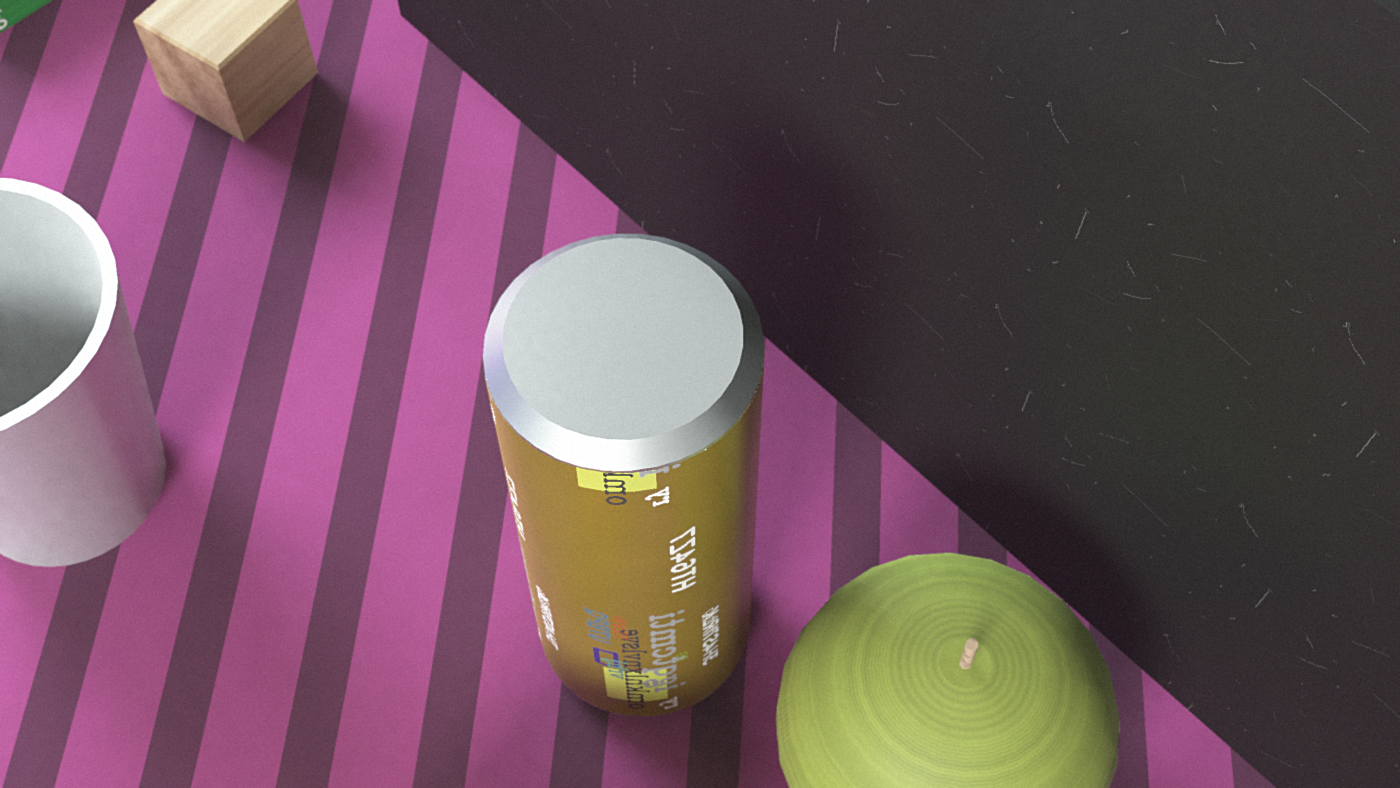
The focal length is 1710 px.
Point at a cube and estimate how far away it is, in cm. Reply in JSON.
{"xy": [228, 57], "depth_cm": 48.9}
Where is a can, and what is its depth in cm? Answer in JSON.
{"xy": [632, 464], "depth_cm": 30.9}
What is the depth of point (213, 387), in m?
0.471
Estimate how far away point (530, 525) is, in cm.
34.9
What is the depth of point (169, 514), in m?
0.451
